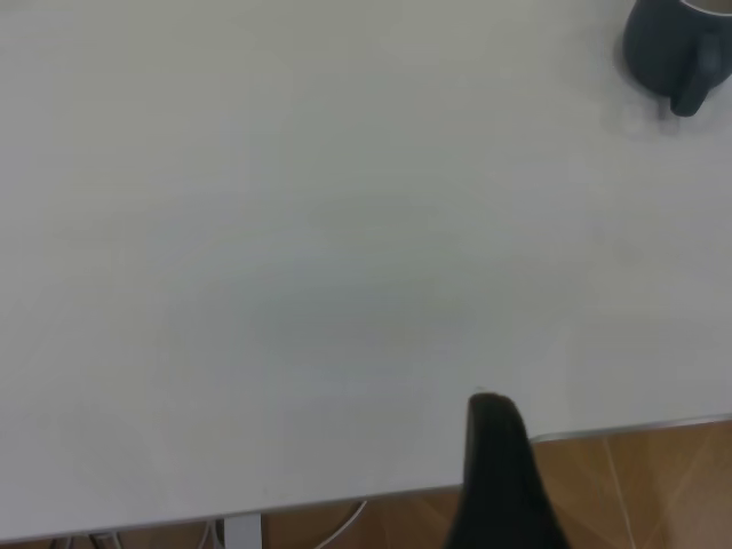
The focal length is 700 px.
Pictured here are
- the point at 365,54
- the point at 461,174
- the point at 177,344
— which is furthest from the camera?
the point at 365,54

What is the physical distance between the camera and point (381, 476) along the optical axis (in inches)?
17.97

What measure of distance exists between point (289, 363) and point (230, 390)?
4.4 cm

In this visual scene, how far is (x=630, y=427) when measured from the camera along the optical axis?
0.467 meters

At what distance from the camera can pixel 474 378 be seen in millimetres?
482

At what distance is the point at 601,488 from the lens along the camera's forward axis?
1.357m

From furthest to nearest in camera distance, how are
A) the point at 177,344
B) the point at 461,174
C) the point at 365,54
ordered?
the point at 365,54, the point at 461,174, the point at 177,344

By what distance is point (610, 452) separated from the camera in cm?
138.5

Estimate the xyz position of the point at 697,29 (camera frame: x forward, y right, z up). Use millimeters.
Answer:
(484, 221, 174)

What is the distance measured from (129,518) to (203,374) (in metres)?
0.101

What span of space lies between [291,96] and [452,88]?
0.439 feet

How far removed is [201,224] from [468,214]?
20.3cm

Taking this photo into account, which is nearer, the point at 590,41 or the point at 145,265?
the point at 145,265

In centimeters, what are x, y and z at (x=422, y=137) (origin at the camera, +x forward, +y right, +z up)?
(56.3, 3.9, 11.7)

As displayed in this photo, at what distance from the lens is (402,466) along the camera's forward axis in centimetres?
45.9

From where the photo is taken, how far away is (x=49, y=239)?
1.738ft

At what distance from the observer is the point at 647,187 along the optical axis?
0.542 m

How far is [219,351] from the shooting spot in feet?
1.615

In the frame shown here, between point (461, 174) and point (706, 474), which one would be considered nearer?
point (461, 174)

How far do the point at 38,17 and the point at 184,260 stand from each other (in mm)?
283

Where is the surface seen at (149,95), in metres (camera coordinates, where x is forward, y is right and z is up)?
(0.583, -0.185, 0.155)

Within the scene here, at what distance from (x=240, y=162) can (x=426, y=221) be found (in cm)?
15.4

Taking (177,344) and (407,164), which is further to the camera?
(407,164)
